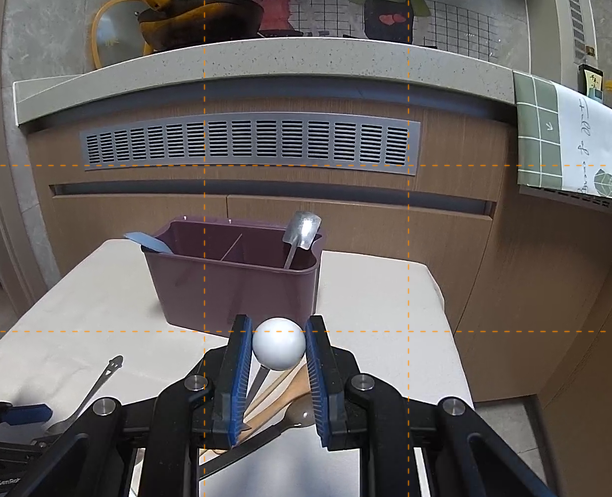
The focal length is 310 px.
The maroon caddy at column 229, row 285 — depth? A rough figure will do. 29 centimetres.
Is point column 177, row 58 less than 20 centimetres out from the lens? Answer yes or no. No.
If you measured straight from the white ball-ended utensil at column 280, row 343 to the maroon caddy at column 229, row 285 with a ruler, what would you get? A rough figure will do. 19 centimetres.
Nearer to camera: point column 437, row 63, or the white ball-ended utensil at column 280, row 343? The white ball-ended utensil at column 280, row 343.
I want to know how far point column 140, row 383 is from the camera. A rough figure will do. 25 centimetres.
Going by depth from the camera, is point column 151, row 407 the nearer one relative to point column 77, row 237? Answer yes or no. Yes.
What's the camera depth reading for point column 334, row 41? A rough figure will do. 33 centimetres.
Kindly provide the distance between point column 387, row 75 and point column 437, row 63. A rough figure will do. 8 centimetres.
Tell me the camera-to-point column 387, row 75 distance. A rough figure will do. 34 centimetres.
